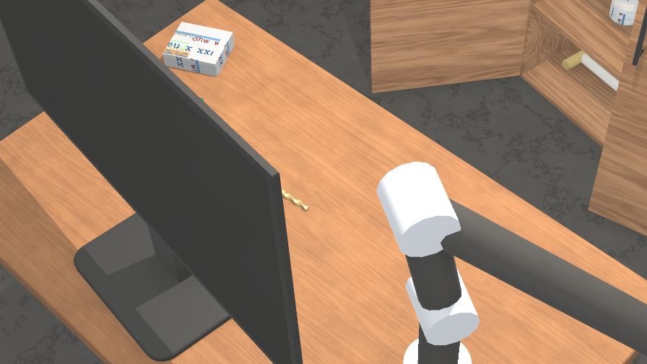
Less than 1 metre between the lens and the box at (x=198, y=48)? (Y/N)
N.
farther from camera: the monitor at (x=165, y=183) than pixel (x=539, y=152)? (Y/N)
N.
In this picture, how far from the camera is pixel (x=520, y=131)?
Around 2.66 metres.
What's the distance from my viewpoint to pixel (x=335, y=143)?
Around 1.53 metres.
Using depth, how far is the monitor at (x=165, y=183) from the box at (x=198, y=48)?
Around 0.54 metres.
Measured from the camera, is pixel (x=350, y=114) farther than pixel (x=450, y=274)? (Y/N)
Y.
